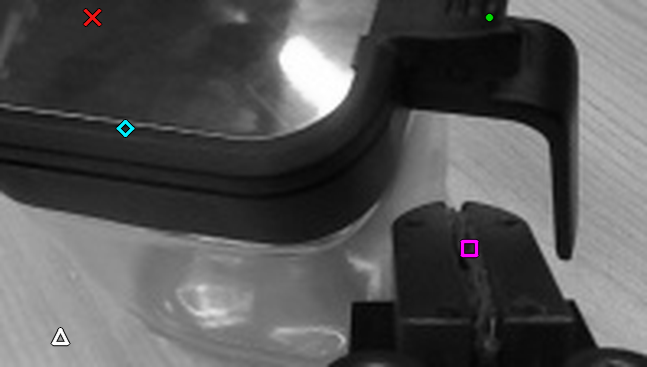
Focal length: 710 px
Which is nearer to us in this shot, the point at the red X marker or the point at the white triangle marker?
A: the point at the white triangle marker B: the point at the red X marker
B
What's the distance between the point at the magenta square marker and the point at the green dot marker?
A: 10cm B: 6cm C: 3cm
C
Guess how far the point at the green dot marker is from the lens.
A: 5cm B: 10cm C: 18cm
B
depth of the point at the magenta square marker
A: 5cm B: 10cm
B
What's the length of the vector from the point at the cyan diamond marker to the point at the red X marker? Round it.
2cm.
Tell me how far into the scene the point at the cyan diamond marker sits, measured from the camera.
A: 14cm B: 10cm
B
